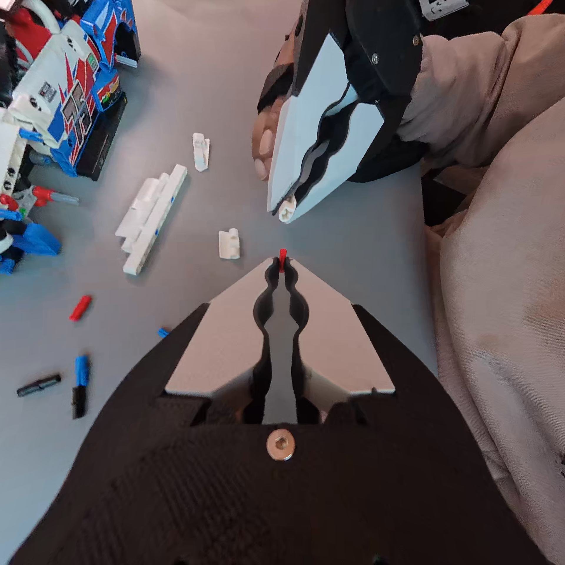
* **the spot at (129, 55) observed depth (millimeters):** 230
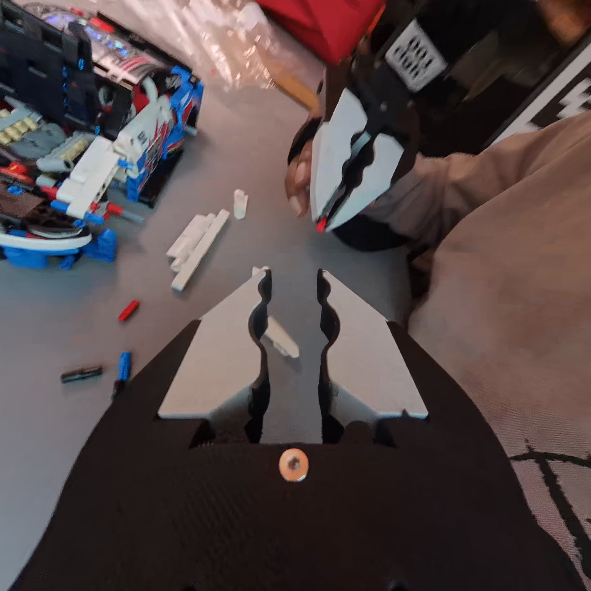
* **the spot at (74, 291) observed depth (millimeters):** 151
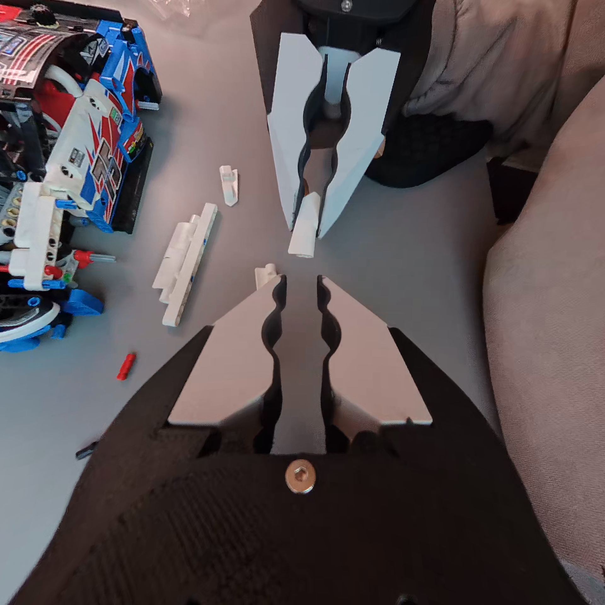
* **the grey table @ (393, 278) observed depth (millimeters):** 207
